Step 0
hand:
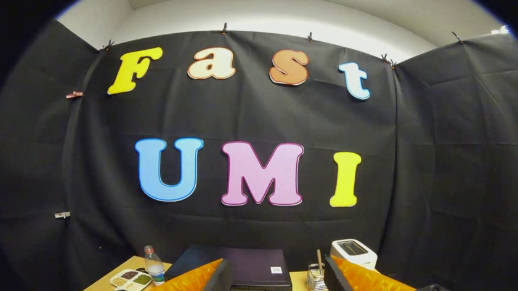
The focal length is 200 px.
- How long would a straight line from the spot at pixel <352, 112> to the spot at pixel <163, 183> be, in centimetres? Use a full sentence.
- The vector from the spot at pixel <352, 112> to the spot at pixel <163, 183> has a length of 102.5 centimetres.
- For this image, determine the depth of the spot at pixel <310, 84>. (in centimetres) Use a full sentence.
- The distance from the camera to the spot at pixel <310, 84> comes out to 99.7 centimetres.
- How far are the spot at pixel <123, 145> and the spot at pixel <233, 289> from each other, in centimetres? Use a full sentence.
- In the real scene, the spot at pixel <123, 145> and the spot at pixel <233, 289> are separated by 86.5 centimetres, point to point.
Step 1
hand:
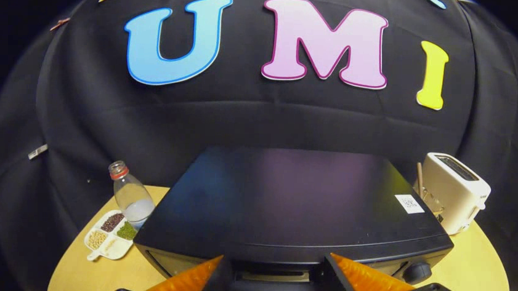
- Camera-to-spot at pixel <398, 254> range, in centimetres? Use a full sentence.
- The spot at pixel <398, 254> sits 11.7 centimetres from the camera.
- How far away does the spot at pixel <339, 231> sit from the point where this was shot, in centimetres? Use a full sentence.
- From the lens, the spot at pixel <339, 231> is about 15.3 centimetres away.
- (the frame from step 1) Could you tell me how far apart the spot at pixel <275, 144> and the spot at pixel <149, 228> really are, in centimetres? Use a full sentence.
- The segment joining the spot at pixel <275, 144> and the spot at pixel <149, 228> has a length of 46.6 centimetres.
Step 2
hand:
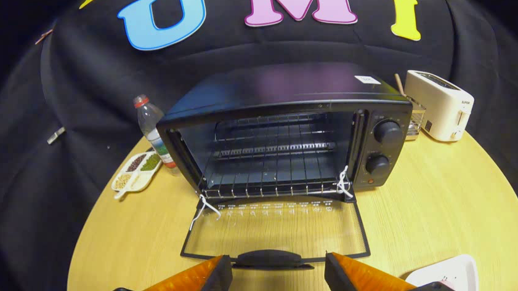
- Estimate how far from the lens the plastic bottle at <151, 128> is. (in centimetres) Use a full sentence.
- Looking through the camera, the plastic bottle at <151, 128> is about 35.7 centimetres away.
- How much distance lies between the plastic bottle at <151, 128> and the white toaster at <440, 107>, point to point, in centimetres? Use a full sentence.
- The vector from the plastic bottle at <151, 128> to the white toaster at <440, 107> has a length of 64.7 centimetres.
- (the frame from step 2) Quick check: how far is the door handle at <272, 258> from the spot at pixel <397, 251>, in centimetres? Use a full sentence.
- From the door handle at <272, 258> to the spot at pixel <397, 251> it is 19.5 centimetres.
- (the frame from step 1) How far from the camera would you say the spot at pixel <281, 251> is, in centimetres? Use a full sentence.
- The distance between the lens and the spot at pixel <281, 251> is 13.5 centimetres.
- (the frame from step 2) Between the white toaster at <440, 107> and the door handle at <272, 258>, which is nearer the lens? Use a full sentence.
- Of the two, the door handle at <272, 258> and the white toaster at <440, 107>, the one nearest the camera is the door handle.
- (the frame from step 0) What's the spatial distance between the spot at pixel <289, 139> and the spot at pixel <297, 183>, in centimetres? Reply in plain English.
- Straight-line distance, the spot at pixel <289, 139> to the spot at pixel <297, 183>: 23.7 centimetres.
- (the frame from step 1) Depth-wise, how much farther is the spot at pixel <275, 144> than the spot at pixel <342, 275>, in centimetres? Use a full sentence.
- The distance from the camera to the spot at pixel <275, 144> minus the distance to the spot at pixel <342, 275> comes out to 50.0 centimetres.
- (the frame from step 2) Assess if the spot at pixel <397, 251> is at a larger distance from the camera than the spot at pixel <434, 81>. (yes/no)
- No.
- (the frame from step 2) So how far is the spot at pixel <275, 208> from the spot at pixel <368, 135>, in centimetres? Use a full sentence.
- The spot at pixel <275, 208> and the spot at pixel <368, 135> sit about 20.5 centimetres from each other.
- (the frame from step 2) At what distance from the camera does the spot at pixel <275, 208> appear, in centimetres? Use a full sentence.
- Along the camera's viewing axis, the spot at pixel <275, 208> is 33.1 centimetres out.
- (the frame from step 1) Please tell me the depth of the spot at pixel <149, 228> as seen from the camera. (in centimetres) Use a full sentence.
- The image puts the spot at pixel <149, 228> at a depth of 15.9 centimetres.
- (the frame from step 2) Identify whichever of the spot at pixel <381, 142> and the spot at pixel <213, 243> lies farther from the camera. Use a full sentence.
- As for the spot at pixel <381, 142> and the spot at pixel <213, 243>, the farther away is the spot at pixel <213, 243>.
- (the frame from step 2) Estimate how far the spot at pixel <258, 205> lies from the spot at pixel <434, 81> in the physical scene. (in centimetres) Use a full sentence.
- As the crow flies, the spot at pixel <434, 81> to the spot at pixel <258, 205> is 56.3 centimetres.
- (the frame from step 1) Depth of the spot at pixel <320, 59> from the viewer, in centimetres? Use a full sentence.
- The camera is separated from the spot at pixel <320, 59> by 48.8 centimetres.
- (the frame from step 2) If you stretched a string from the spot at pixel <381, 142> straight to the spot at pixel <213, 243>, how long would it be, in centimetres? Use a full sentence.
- The 3D distance between the spot at pixel <381, 142> and the spot at pixel <213, 243> comes to 31.5 centimetres.
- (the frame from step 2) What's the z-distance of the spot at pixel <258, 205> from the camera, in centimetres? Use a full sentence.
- The spot at pixel <258, 205> appears at a camera distance of 34.4 centimetres.
